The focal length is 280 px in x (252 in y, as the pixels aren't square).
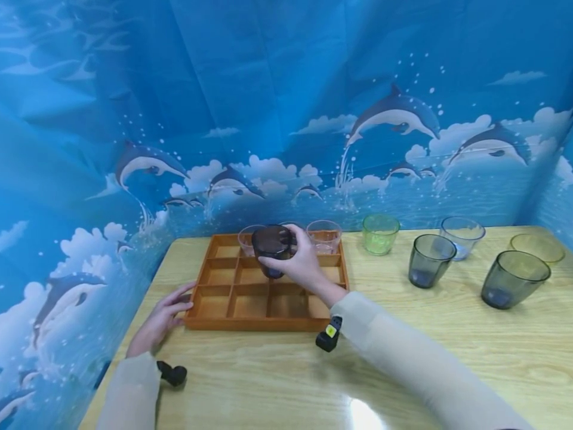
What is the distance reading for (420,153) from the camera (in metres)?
0.66

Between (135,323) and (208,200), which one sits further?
(208,200)

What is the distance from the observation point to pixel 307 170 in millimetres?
672

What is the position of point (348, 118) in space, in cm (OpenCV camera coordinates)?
(12.4, -21.8, 58.8)

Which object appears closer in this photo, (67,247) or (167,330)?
(67,247)

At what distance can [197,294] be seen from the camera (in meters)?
0.65

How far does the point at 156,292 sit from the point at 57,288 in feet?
0.91

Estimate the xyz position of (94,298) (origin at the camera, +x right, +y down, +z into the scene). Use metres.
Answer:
(-0.355, 0.171, 0.501)

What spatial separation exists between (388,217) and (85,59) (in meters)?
0.73

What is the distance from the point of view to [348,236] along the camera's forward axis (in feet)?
2.57

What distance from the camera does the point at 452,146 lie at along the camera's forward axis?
651 millimetres

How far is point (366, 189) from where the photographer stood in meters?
0.71

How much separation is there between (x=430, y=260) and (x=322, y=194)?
0.29 meters

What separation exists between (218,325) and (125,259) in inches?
10.70

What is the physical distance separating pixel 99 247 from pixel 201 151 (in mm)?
319

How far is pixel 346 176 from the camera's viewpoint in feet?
2.22

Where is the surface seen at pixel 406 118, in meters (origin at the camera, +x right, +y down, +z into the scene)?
(0.248, -0.222, 0.604)

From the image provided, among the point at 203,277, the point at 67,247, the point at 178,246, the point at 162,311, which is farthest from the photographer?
the point at 178,246

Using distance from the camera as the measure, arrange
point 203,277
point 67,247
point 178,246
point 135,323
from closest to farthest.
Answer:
point 67,247
point 135,323
point 203,277
point 178,246

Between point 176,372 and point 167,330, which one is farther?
point 167,330

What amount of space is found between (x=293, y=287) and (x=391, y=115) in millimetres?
451

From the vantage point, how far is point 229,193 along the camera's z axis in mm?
718

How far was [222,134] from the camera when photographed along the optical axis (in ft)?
2.06
